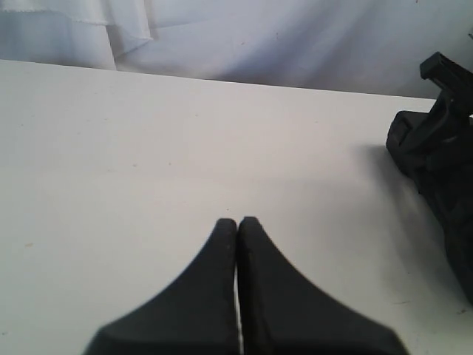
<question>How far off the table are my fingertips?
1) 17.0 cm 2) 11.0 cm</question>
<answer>1)</answer>
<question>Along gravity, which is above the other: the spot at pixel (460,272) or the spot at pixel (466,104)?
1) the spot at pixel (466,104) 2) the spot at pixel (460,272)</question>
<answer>1)</answer>
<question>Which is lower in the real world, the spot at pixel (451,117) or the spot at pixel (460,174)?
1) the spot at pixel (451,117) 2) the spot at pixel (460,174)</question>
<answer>2)</answer>
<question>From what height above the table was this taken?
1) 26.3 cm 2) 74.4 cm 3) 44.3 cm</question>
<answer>1)</answer>
